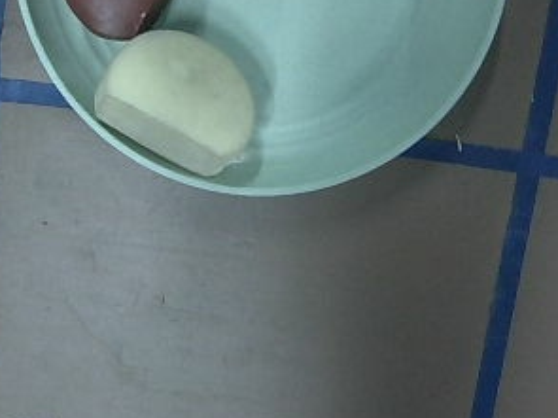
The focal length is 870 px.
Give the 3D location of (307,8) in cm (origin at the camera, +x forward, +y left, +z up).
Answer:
(36.7, -1.2, 8.5)

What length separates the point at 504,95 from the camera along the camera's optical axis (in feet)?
1.245

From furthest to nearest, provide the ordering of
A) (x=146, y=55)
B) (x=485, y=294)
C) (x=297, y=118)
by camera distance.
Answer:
(x=485, y=294)
(x=297, y=118)
(x=146, y=55)

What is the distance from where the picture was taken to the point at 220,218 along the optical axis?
0.394 metres

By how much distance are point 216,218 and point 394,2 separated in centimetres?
12.3

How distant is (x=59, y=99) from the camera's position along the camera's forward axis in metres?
0.381

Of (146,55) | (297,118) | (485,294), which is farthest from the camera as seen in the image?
(485,294)

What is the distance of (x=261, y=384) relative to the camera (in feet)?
1.354

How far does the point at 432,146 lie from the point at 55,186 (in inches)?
6.63

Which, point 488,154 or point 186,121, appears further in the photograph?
point 488,154

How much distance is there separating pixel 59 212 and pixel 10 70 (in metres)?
0.067

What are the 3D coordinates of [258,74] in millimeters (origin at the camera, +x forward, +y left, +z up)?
(373, 9, 58)

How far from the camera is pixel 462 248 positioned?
396 mm

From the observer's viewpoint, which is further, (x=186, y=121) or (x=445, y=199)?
(x=445, y=199)

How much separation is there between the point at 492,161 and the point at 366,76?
68 millimetres

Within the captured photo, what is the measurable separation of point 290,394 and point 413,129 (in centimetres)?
13.9

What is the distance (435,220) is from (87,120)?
0.158 metres

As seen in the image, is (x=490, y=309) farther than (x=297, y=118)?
Yes

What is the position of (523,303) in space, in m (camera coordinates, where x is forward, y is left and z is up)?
(0.402, -0.109, -0.042)

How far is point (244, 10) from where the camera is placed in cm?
36.7

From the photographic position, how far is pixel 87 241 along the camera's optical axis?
15.62 inches

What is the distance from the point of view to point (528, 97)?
380mm

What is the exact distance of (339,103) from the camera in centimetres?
37.5
